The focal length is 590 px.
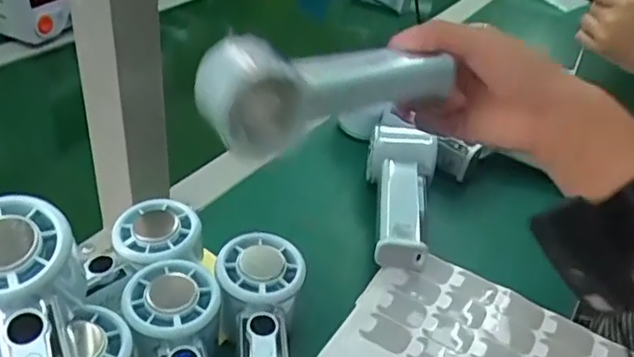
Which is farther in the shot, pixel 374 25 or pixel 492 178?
pixel 374 25

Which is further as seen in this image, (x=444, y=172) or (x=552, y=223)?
(x=444, y=172)

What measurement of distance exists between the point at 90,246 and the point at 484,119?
307 millimetres

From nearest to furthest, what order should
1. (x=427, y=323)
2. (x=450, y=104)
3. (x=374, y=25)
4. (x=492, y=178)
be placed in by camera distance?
(x=450, y=104) → (x=427, y=323) → (x=492, y=178) → (x=374, y=25)

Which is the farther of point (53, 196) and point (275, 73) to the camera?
point (53, 196)

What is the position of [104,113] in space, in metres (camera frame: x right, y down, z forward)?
(-0.143, -0.044, 0.399)

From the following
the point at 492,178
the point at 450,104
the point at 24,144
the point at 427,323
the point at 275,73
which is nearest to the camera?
the point at 275,73

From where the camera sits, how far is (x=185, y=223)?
1.321 feet

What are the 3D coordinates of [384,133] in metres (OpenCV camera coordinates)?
(0.060, -0.041, 0.526)

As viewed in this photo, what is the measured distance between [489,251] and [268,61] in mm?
390

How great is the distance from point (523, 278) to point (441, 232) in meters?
0.116

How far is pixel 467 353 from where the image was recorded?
1.335 ft

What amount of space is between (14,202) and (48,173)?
21.83 inches

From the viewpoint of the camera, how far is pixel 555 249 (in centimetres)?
33.5

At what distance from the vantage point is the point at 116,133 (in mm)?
403

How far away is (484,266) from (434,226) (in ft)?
0.286

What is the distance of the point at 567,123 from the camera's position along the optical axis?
12.96 inches

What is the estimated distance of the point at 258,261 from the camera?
1.276 ft

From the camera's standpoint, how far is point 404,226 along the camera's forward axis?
1.490 ft

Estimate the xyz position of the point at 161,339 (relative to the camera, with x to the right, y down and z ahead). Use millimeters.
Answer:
(-89, 92, 338)

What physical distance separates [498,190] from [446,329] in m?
0.209

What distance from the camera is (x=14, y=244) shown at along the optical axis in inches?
11.30

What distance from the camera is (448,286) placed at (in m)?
0.453
